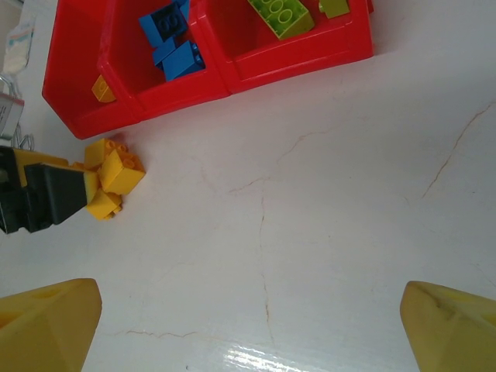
Q: The yellow lego at (121, 172) — left of the gripper or not? Reply YES or NO.
A: YES.
Q: Which way and how far, horizontally and vertically, to line the fingers up with the small blue brick at (167, 46)? [inches]
A: 3 inches left, then 2 inches up.
Q: What forward advance puts the fingertips level with the blue lego at (184, 61)? [inches]
A: 10 inches.
Q: How much more forward travel do the fingers need to be level with the yellow lego at (121, 172)? [inches]
A: 9 inches.
